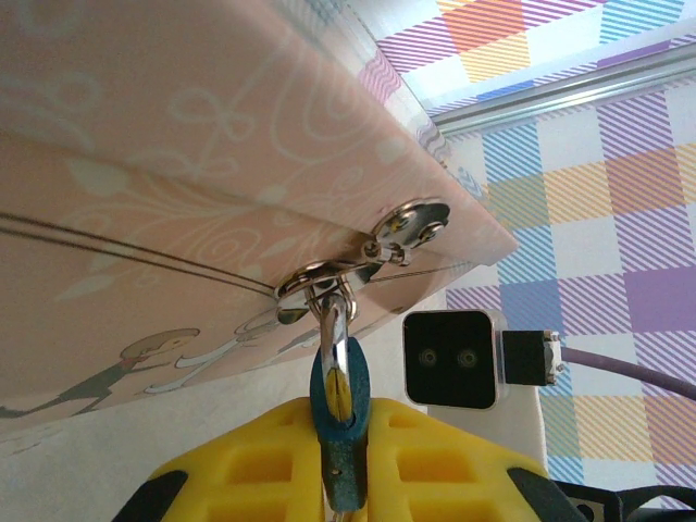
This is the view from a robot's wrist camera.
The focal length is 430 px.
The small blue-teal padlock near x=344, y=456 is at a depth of 74 mm.
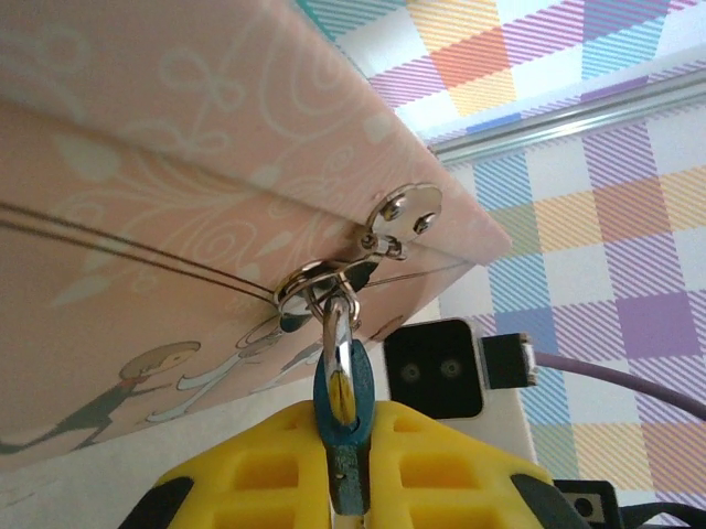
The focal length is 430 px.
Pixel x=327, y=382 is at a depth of 77 mm.
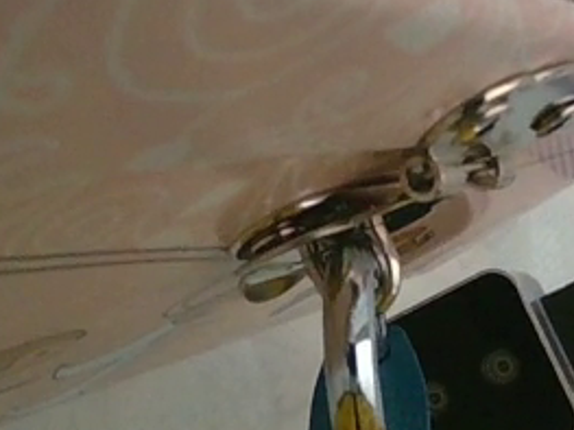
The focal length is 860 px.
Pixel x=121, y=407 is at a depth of 218 mm.
